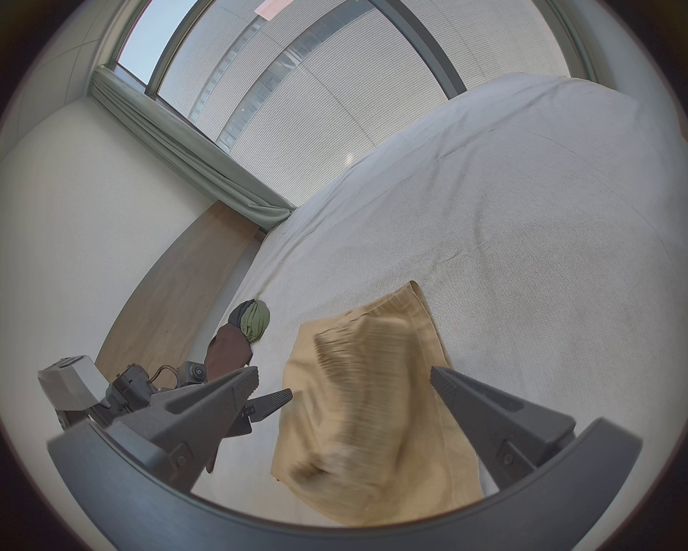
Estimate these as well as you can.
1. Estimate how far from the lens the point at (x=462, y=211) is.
24.2 centimetres
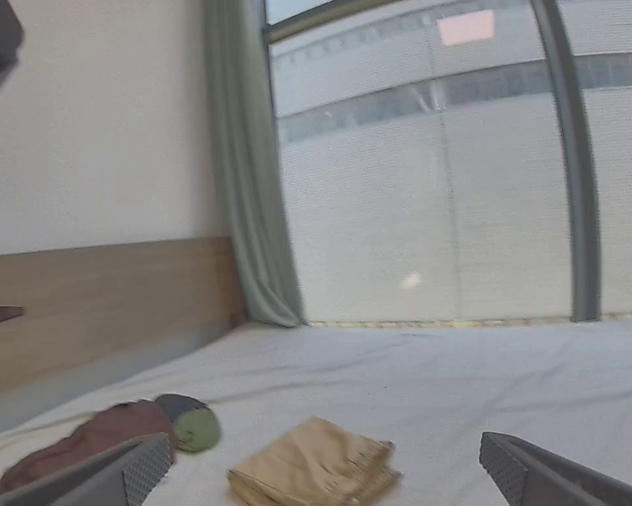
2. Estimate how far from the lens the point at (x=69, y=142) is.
103.7 centimetres
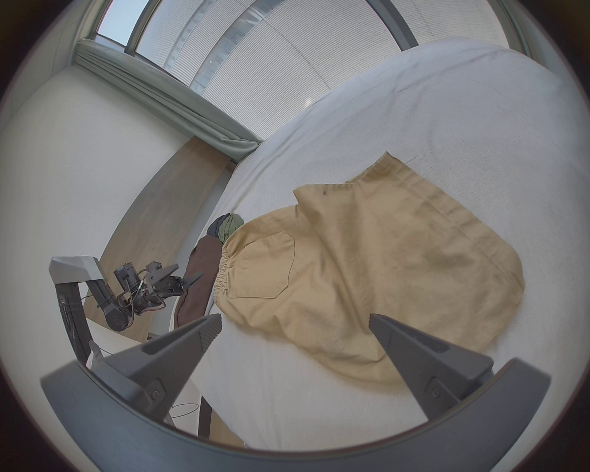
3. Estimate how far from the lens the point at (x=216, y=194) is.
114.4 centimetres
